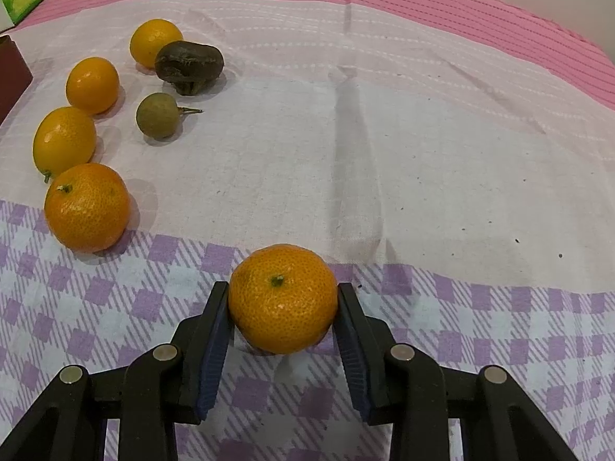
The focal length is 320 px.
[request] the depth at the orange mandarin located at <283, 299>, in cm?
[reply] 9.7 cm.
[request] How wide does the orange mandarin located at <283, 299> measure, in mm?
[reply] 37 mm.
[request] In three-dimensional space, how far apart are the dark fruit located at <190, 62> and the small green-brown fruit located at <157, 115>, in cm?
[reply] 3.7 cm.
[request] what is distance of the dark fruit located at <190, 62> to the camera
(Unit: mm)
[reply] 161 mm.
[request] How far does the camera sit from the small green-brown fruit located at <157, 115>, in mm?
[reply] 152 mm.
